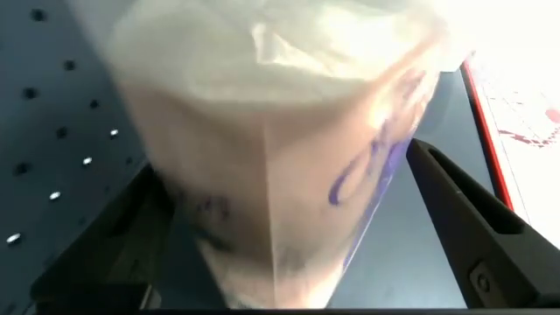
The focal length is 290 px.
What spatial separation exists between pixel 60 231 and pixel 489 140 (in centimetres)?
36.8

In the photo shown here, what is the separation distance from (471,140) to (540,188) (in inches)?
2.68

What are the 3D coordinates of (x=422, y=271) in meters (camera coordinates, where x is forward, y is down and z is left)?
(0.209, 0.082, -0.104)

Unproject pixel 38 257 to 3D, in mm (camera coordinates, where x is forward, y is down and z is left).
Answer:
(165, 57, 141)

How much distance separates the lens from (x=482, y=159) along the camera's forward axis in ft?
0.883

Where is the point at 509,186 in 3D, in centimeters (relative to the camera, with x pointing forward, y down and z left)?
(24.8, 2.4, -20.0)

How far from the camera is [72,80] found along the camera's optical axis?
0.174 metres

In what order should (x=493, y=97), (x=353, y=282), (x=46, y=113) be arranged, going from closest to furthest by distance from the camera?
(x=46, y=113) → (x=353, y=282) → (x=493, y=97)

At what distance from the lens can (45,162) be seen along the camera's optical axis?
165 millimetres

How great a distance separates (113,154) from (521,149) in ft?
1.198

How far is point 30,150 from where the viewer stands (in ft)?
0.516

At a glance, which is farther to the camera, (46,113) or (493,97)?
(493,97)

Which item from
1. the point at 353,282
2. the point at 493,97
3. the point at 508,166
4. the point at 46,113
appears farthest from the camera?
the point at 493,97

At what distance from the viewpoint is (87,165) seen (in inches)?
7.42

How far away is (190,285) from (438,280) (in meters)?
0.182

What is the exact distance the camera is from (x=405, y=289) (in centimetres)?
20.2

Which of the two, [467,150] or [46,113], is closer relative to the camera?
[46,113]

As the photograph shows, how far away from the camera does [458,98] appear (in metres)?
0.334

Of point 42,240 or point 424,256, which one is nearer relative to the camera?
point 42,240

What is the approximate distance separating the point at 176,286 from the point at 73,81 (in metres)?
0.156

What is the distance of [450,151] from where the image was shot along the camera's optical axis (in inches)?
10.95

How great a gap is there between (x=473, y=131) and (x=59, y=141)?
35.6 cm

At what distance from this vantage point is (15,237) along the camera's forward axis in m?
0.154
